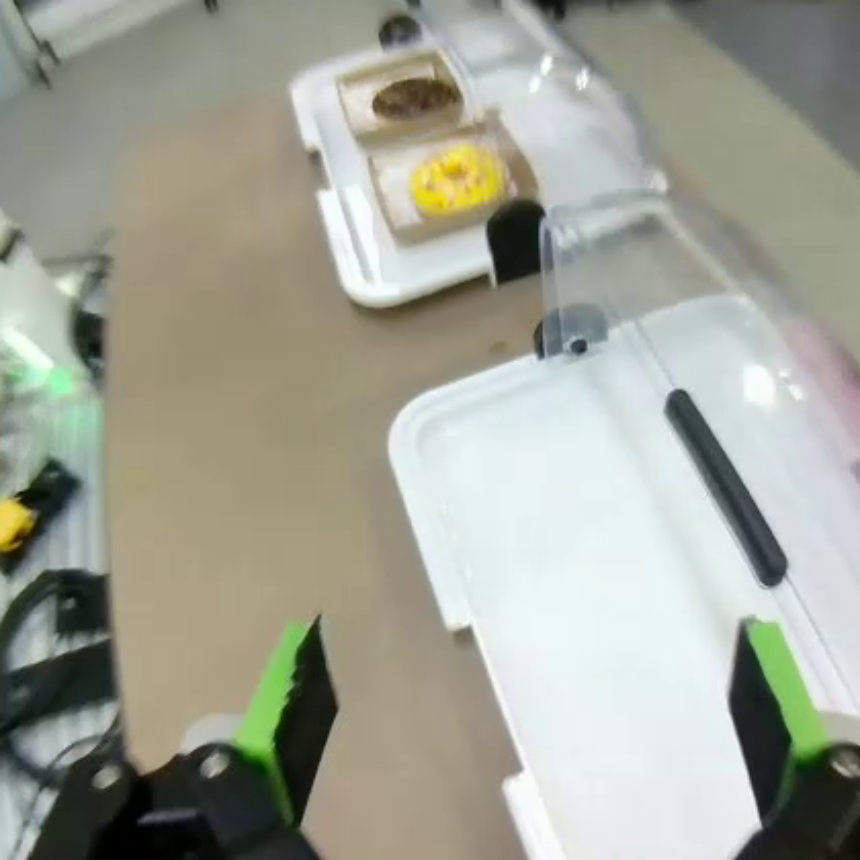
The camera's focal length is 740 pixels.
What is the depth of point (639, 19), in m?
2.59
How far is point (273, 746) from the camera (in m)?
0.10
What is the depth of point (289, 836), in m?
0.08
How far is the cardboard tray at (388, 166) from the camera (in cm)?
72.0
